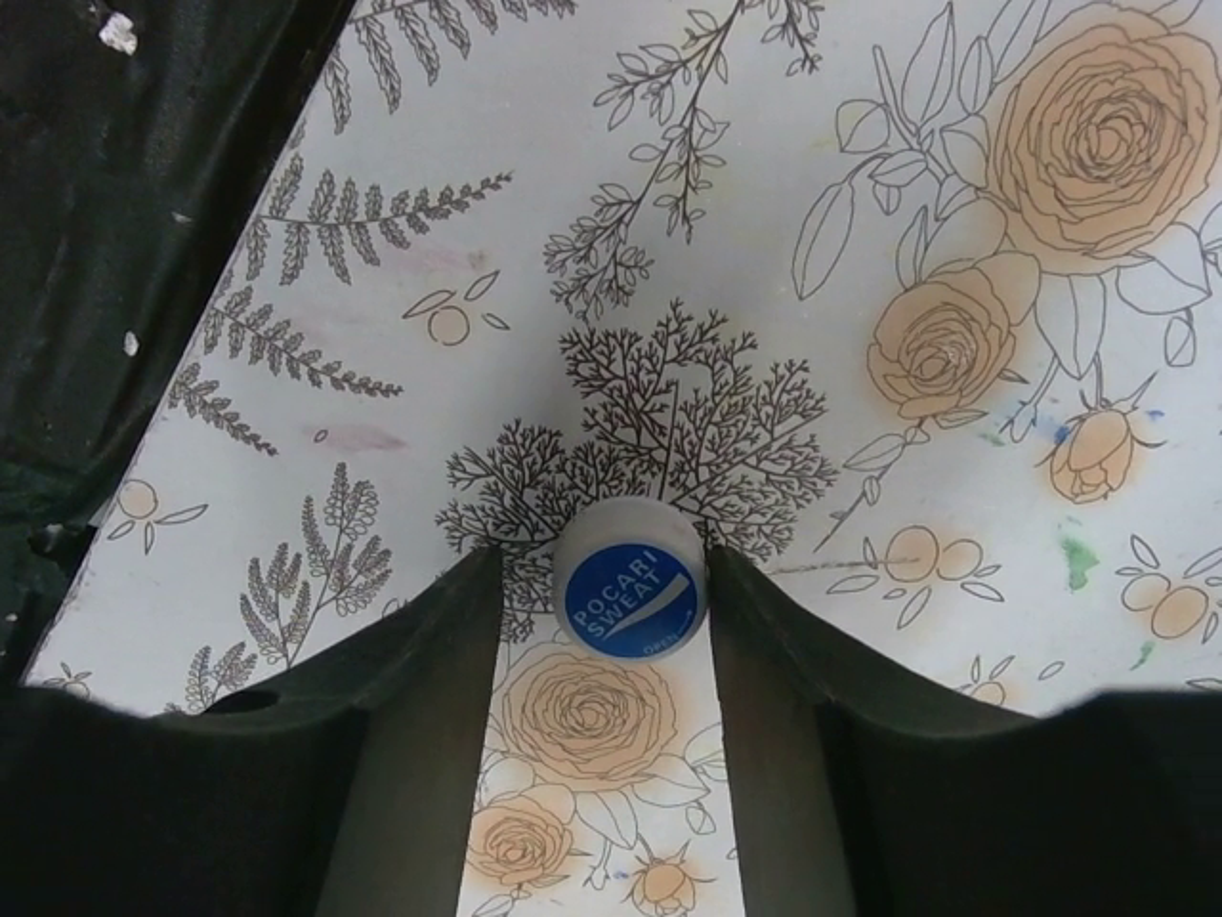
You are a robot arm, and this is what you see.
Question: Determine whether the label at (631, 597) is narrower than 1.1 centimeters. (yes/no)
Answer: no

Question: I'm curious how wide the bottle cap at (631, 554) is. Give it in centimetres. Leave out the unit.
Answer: 2.8

